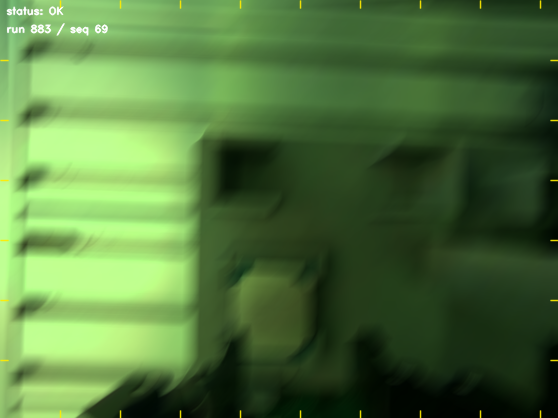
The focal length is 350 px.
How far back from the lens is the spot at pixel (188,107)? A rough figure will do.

about 21 cm

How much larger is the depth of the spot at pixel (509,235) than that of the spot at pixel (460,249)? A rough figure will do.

about 4 cm

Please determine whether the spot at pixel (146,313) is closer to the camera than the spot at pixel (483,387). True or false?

false

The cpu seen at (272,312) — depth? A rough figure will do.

about 19 cm

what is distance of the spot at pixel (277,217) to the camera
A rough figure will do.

about 21 cm

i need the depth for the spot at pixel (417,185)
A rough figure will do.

about 21 cm

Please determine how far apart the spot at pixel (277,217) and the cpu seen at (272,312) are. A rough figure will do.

about 6 cm

